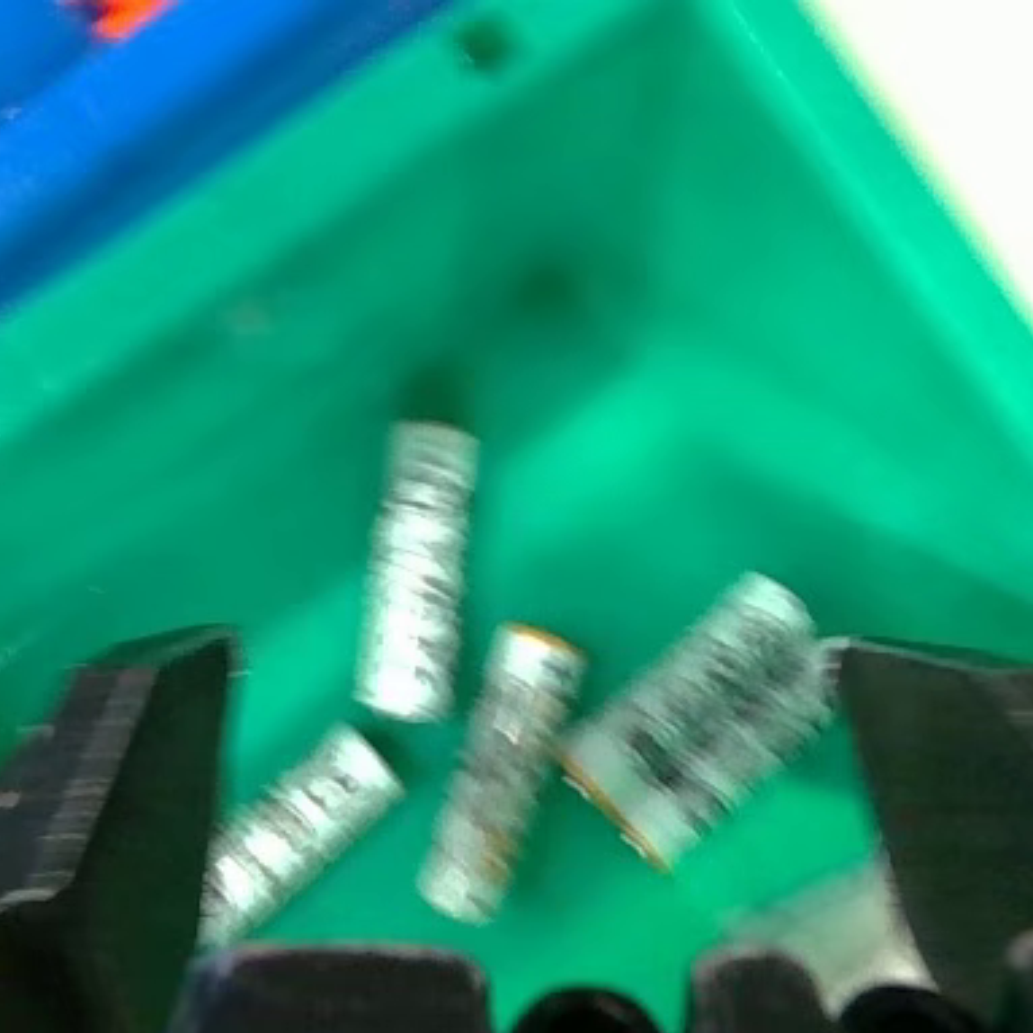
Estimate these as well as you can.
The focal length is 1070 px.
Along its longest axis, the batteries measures 0.05 metres.
